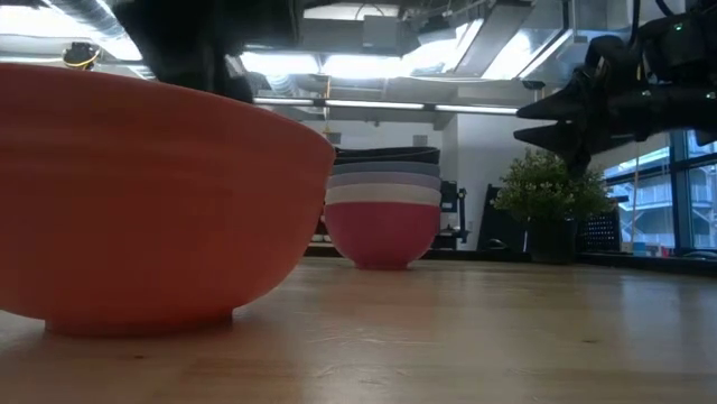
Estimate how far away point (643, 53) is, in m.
0.448
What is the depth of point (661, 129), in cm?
42.7
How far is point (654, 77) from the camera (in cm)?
45.8
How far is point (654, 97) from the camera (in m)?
0.412
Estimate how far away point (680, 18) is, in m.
0.417
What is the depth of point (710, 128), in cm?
41.1
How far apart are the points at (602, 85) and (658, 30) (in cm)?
13.4
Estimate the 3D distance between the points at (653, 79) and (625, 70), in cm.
14.4
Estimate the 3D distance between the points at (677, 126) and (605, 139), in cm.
7.2
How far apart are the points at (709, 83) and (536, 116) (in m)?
0.181
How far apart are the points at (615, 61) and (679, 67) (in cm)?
12.4
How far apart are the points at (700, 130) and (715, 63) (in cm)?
7.4
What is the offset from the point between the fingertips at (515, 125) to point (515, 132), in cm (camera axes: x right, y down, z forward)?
0.6, 0.7, 1.4
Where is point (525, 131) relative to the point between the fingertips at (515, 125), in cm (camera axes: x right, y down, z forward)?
1.8, 0.6, 1.1
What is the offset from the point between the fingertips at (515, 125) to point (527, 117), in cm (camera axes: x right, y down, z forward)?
0.4, -0.5, -2.3
